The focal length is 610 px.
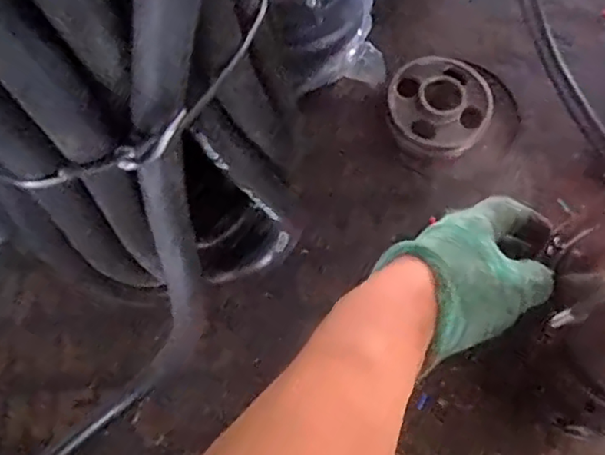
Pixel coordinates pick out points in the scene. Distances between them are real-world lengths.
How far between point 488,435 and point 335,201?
216mm

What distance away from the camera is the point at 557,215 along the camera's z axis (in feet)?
1.671

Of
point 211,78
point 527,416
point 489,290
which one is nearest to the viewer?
point 489,290

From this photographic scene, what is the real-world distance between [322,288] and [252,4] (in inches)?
9.43

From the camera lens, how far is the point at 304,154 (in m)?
0.524

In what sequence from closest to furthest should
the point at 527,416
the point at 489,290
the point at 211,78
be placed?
the point at 489,290 → the point at 527,416 → the point at 211,78

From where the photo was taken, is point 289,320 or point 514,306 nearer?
point 514,306

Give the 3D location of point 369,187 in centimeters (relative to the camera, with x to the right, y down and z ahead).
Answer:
(5.7, -3.4, 52.4)

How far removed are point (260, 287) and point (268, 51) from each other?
0.198m

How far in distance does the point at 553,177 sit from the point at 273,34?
26.3 cm

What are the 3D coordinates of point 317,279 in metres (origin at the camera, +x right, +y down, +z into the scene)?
(0.012, 0.042, 0.494)

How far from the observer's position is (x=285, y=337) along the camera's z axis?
0.478m

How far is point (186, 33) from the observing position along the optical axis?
1.609 feet

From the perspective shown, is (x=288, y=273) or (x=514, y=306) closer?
(x=514, y=306)

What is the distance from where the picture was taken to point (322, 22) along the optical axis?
523mm

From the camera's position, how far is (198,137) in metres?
0.500

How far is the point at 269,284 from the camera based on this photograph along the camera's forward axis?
486 millimetres

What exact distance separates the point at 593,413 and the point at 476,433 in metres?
0.102

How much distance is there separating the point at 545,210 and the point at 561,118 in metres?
0.093

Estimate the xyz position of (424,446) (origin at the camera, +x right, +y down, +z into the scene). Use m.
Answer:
(0.088, 0.158, 0.444)

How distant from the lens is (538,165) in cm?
51.6

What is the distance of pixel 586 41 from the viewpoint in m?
0.573

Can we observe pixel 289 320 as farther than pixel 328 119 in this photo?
No
